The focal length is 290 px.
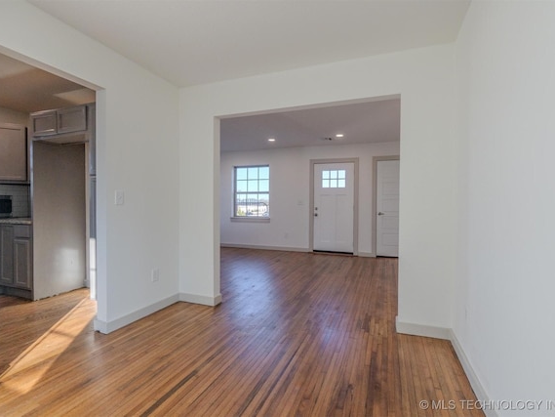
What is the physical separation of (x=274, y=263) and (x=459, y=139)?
13.0 feet

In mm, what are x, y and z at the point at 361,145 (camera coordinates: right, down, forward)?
(1812, -1339, 6136)

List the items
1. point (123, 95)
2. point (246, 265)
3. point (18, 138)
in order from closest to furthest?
1. point (123, 95)
2. point (18, 138)
3. point (246, 265)

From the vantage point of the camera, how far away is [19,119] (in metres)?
4.14

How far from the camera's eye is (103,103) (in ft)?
8.27

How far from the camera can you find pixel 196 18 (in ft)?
6.73

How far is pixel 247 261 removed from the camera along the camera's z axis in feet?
18.6

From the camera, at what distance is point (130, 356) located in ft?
7.03

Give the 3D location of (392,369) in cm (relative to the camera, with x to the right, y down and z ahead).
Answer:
(79, 110, 194)

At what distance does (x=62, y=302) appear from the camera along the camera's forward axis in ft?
10.9

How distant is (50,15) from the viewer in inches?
81.6

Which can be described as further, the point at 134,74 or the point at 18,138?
the point at 18,138

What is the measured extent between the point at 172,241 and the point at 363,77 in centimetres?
260

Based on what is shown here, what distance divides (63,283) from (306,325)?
3.04 m

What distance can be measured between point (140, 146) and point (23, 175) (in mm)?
2278

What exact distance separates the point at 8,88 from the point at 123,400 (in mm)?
3604

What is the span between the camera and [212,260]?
10.6 ft

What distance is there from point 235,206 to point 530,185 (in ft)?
21.7

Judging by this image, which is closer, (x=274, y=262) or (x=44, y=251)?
(x=44, y=251)

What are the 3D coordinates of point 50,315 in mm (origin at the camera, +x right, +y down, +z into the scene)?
(-2246, 1065, 2918)

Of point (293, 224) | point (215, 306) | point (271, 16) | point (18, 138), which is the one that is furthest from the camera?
point (293, 224)

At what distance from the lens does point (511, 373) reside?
4.03 feet

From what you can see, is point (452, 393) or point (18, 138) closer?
point (452, 393)
